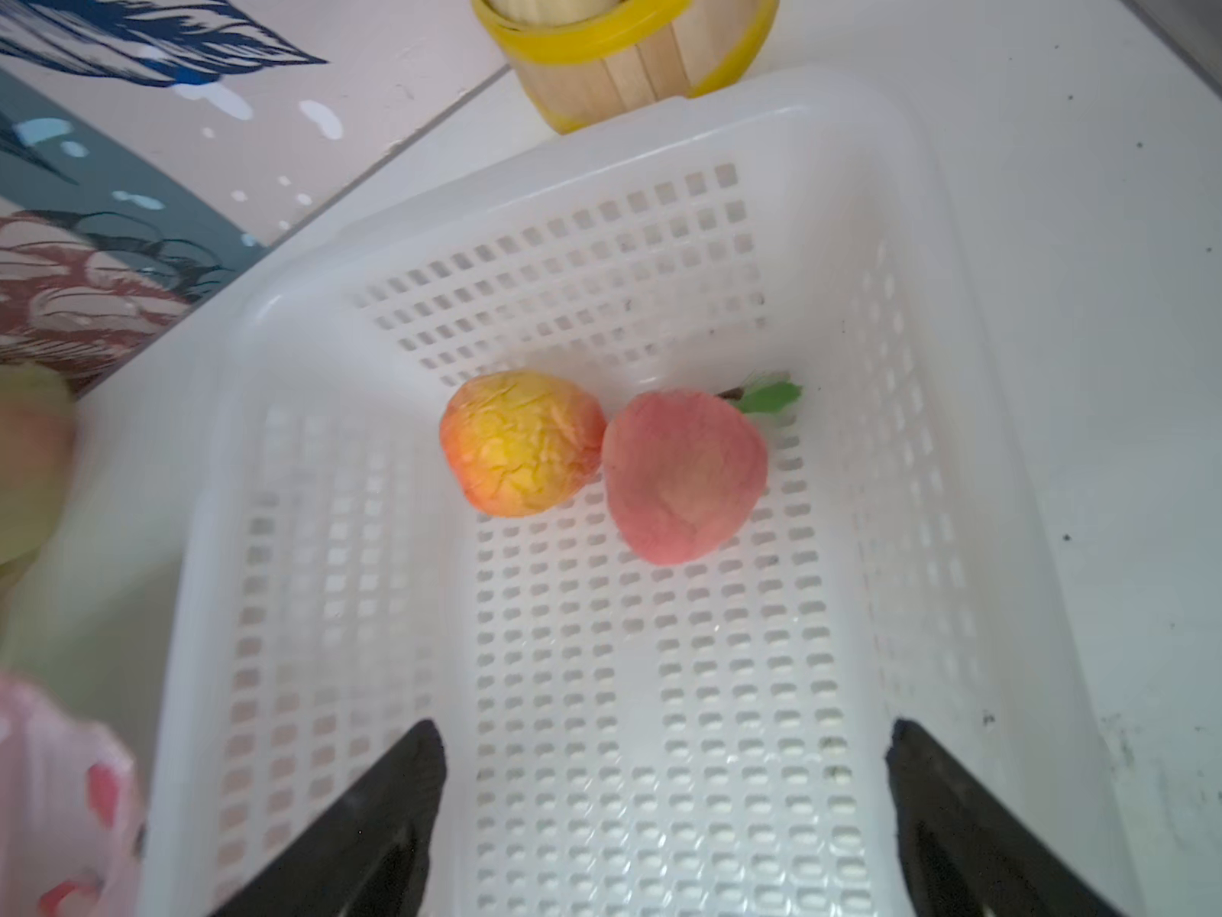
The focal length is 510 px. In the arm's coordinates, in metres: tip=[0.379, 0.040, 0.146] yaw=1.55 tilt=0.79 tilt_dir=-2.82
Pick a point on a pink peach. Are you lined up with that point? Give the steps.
Pink peach: at (682, 477)
Going straight down, the gripper lands at: (761, 671)
Offset right in the image ~ -0.017 m
Offset up in the image ~ 0.066 m
Image right, in the arm's axes = (cos(yaw), sin(yaw)) = (cos(1.55), sin(1.55)) = (0.021, 1.000)
Image up, in the arm's axes = (-sin(yaw), cos(yaw)) = (-1.000, 0.021)
Move = offset right * image right + offset up * image up = -0.017 * (0.021, 1.000) + 0.066 * (-1.000, 0.021) = (-0.066, -0.016) m
Goal = tip + move = (0.379, 0.040) + (-0.066, -0.016) = (0.313, 0.024) m
Distance to move = sqrt((-0.066)**2 + (-0.016)**2) = 0.068 m
Lined up (within 0.02 m)? 0.068 >= 0.02, so no
